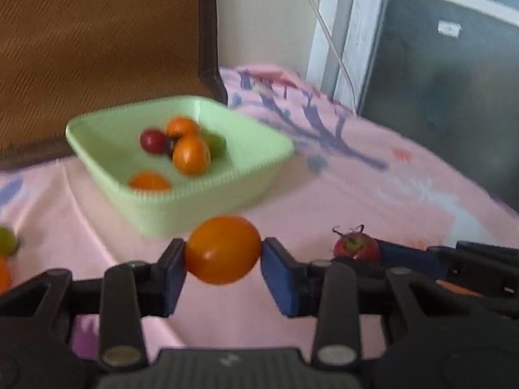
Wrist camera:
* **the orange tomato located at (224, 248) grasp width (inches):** 1
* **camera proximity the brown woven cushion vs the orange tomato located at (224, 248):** orange tomato
